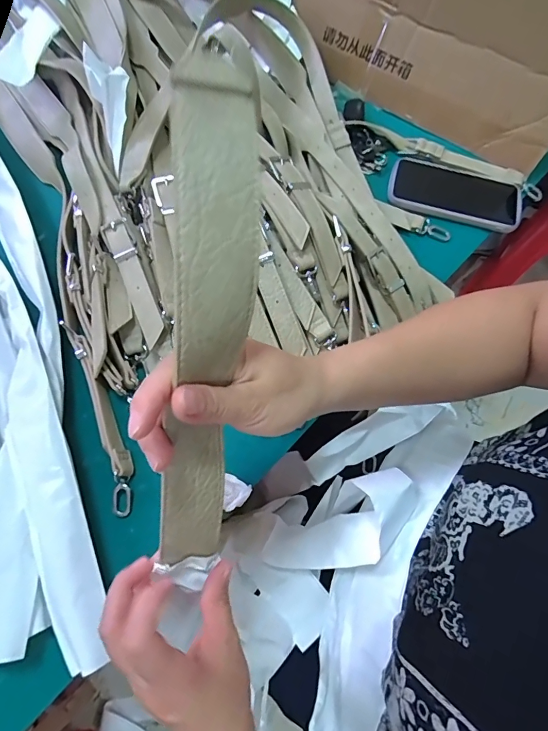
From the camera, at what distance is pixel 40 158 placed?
53.2cm

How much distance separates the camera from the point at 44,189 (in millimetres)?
526

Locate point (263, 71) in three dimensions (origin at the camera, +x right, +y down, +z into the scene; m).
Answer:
(-0.016, -0.450, 0.605)

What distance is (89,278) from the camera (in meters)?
0.44

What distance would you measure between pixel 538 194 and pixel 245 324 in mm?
560

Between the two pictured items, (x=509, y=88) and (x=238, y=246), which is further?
(x=509, y=88)

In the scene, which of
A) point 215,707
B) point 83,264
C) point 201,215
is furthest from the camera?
point 83,264

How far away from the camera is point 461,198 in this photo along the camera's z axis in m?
0.58

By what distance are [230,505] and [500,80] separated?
640 millimetres

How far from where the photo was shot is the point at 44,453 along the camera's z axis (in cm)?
34.6

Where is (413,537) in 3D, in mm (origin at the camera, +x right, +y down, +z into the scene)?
(143, 176, 404)

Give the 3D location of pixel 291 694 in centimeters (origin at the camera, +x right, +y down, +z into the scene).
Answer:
(2.0, 36.5, 43.9)

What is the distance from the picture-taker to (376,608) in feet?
1.30

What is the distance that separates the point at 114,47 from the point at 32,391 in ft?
1.70

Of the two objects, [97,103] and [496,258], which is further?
[496,258]

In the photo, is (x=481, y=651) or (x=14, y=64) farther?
(x=14, y=64)

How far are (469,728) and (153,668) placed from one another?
0.16 meters

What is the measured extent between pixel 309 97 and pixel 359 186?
7.12 inches

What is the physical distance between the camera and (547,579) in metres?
0.19

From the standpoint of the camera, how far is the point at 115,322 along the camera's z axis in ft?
1.34

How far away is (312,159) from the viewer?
1.682 ft

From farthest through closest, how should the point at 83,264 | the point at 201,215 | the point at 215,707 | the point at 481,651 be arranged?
1. the point at 83,264
2. the point at 215,707
3. the point at 481,651
4. the point at 201,215

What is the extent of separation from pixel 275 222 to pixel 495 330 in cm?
24.4
